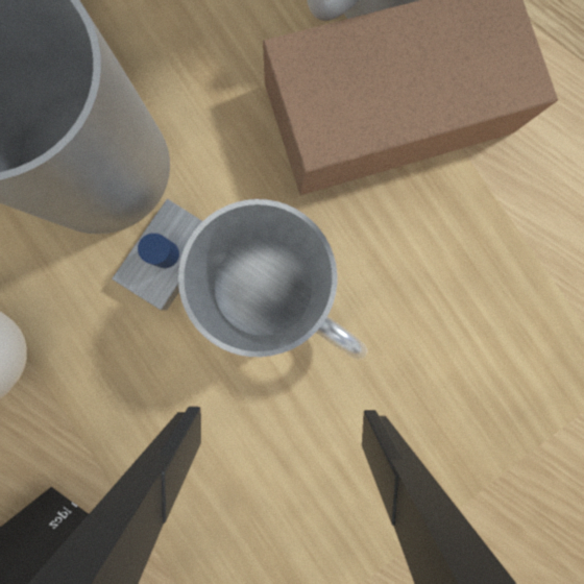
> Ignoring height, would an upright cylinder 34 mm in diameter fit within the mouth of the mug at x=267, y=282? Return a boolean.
True
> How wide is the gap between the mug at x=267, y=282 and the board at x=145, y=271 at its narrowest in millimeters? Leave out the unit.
10
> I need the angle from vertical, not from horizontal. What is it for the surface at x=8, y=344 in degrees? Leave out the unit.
0
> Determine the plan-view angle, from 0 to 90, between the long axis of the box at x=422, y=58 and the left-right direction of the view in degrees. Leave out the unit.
17
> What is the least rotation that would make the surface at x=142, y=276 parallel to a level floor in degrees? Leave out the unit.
0
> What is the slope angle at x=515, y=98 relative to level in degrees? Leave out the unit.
0
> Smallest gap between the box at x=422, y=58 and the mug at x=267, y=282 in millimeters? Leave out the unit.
32
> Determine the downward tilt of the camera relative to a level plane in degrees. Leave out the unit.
86
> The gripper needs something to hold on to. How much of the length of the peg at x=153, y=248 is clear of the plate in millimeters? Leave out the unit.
19
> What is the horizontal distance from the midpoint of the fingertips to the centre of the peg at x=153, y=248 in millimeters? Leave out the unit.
106
